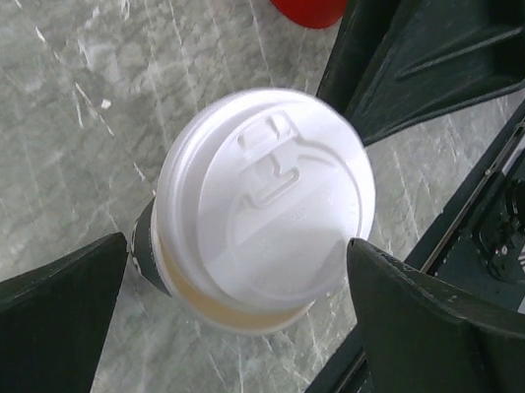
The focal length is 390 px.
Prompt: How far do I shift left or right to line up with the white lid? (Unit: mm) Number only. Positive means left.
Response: -11

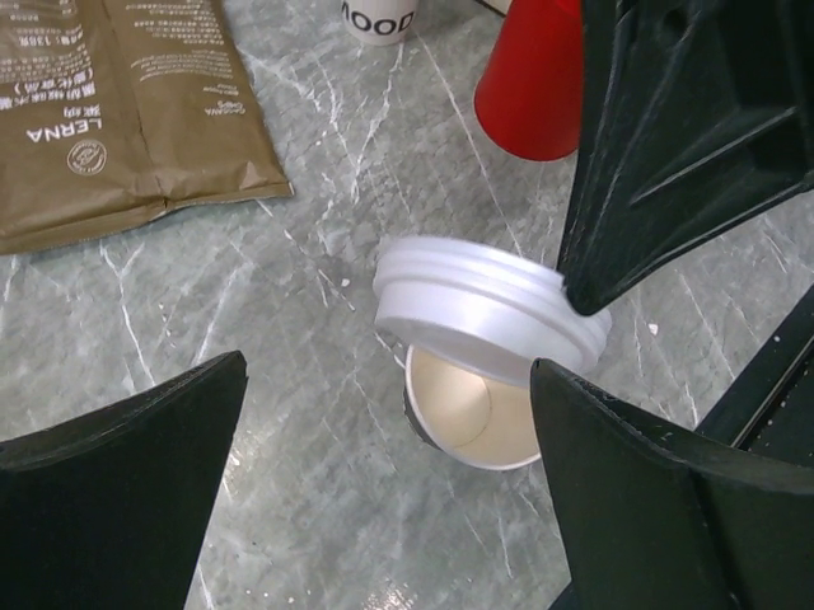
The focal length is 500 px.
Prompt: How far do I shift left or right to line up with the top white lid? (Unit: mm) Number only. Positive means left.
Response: -29

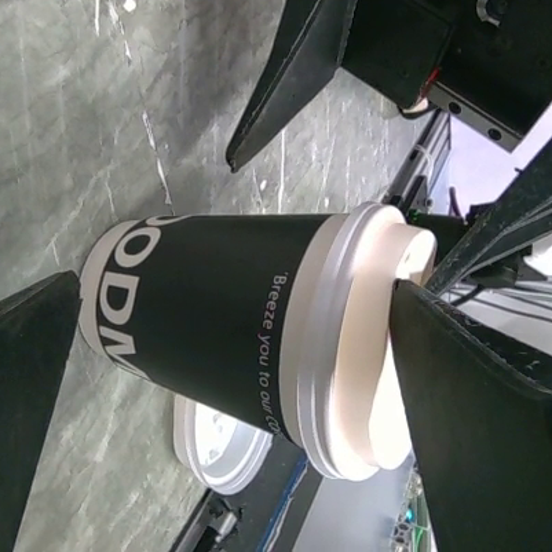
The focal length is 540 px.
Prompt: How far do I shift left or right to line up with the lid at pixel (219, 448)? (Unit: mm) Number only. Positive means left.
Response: 11

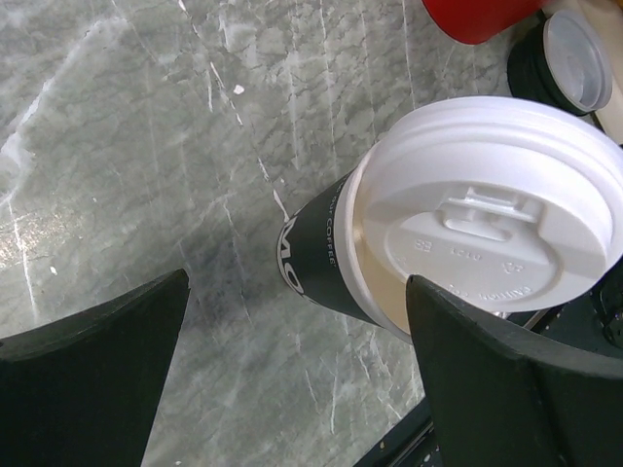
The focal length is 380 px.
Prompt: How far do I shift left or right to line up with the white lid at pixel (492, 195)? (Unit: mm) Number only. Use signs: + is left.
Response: -56

